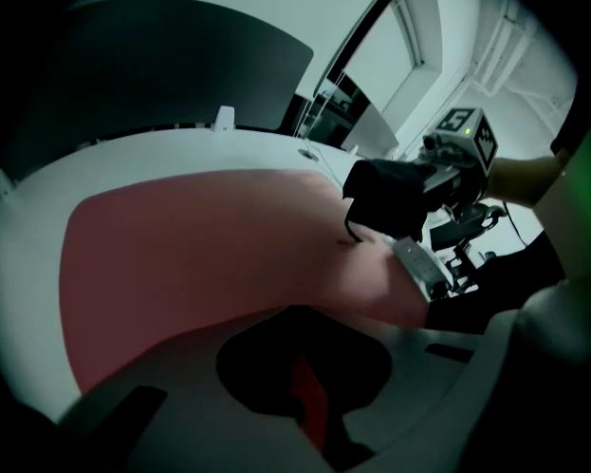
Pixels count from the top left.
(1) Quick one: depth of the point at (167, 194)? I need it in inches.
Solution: 5 in
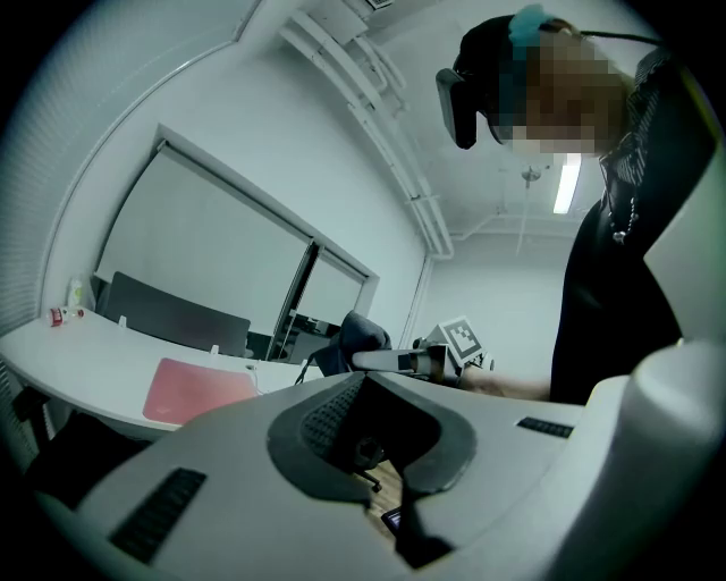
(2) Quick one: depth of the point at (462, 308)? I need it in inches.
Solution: 95 in
